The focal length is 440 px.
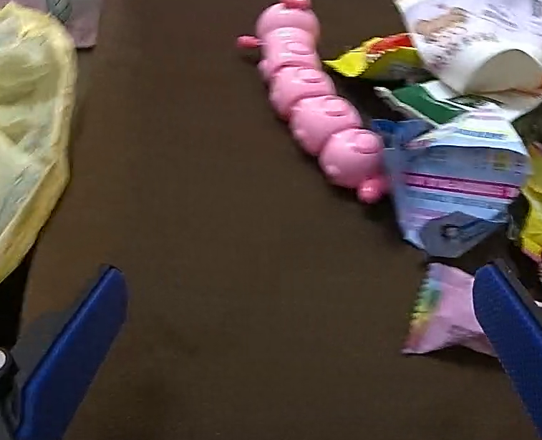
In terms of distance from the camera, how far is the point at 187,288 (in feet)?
0.552

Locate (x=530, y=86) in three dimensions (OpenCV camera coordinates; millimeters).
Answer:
(143, -70, 205)

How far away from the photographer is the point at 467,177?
17.7 cm

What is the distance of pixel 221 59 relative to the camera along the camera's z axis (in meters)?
0.255

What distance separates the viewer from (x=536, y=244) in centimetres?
19.3

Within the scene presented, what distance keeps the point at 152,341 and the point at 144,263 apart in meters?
0.033

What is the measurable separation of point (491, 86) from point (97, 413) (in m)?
0.238

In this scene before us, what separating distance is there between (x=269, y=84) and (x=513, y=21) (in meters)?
0.151

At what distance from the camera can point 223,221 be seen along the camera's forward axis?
189 mm

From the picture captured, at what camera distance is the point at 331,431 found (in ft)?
0.476

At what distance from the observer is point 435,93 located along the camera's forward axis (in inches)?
8.67

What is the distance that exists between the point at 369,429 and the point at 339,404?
1.5cm

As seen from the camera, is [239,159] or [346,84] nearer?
[239,159]

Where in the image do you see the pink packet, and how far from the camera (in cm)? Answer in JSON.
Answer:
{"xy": [438, 308], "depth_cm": 16.3}

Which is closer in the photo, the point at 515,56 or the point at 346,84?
the point at 515,56

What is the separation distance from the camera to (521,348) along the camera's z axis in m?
0.082

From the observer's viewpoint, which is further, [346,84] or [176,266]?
[346,84]

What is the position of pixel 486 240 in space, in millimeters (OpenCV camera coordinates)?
(111, 13, 209)
